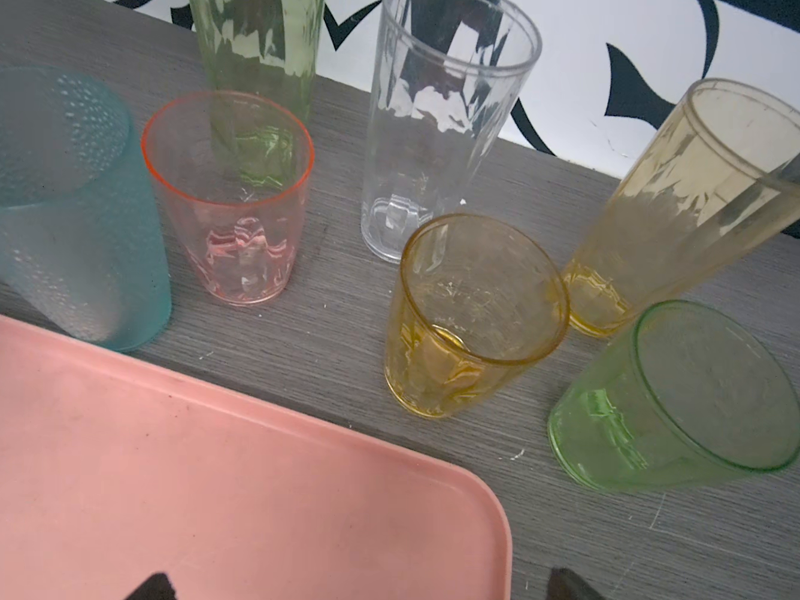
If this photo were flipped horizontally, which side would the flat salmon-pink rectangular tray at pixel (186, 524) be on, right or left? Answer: Right.
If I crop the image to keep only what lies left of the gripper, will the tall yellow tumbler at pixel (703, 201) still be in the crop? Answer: No.
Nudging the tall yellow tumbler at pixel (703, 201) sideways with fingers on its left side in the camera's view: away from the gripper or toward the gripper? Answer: Away from the gripper.
